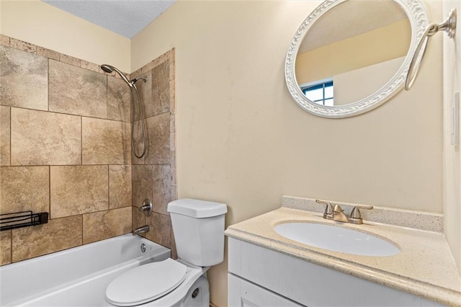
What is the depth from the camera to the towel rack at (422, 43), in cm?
68.8
